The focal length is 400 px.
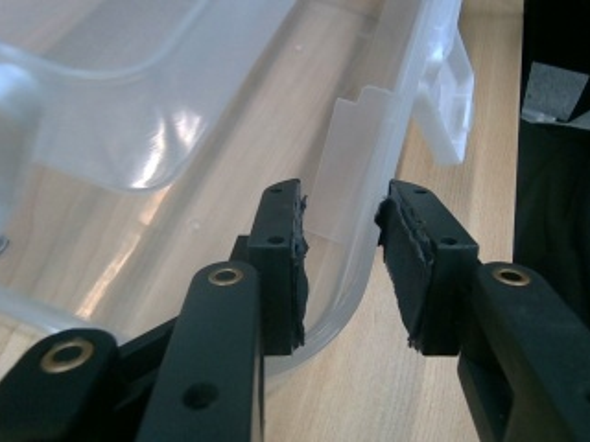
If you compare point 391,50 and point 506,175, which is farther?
point 391,50

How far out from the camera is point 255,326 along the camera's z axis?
0.064 m

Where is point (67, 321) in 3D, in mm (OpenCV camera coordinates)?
(-99, 44, 178)

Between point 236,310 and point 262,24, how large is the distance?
283 mm

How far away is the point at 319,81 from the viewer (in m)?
0.275

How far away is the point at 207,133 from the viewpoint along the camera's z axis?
240 millimetres

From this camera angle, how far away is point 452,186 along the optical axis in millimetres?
242

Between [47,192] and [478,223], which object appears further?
[478,223]

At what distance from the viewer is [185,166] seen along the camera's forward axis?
0.227m

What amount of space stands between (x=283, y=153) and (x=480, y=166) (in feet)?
0.419

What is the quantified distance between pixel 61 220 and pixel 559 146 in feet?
1.281

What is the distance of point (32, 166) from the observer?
21.6 centimetres

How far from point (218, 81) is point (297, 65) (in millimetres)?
58

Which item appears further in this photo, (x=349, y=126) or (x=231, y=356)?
(x=349, y=126)

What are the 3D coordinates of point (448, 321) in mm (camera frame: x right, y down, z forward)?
(33, 21, 83)

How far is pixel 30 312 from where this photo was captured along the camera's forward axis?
179 mm

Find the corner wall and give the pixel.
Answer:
(358, 221)

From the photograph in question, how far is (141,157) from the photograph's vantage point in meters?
0.223
